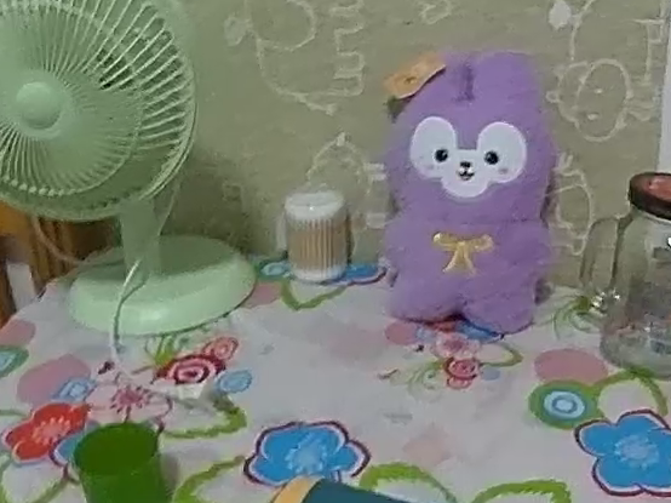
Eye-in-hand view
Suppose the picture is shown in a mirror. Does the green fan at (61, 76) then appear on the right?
Yes
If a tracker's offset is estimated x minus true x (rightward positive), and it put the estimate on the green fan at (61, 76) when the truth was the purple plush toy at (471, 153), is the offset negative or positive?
Negative
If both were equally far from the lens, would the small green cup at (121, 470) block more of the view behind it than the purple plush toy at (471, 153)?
No
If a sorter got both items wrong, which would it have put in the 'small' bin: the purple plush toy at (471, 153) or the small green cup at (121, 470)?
The purple plush toy
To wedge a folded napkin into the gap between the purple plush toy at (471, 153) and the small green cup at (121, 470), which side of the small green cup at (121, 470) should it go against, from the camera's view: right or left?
Right
